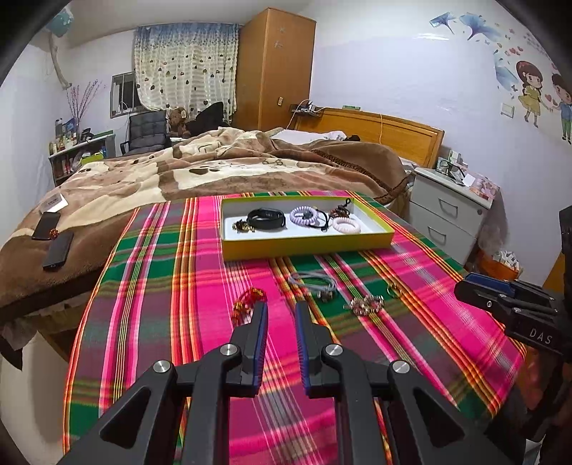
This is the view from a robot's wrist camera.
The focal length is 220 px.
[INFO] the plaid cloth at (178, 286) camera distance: 0.241 m
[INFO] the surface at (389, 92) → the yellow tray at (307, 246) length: 1.616 m
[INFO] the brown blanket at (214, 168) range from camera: 0.849 m
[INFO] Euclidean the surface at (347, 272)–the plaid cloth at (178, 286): 0.220 m
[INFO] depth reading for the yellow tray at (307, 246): 0.308 m
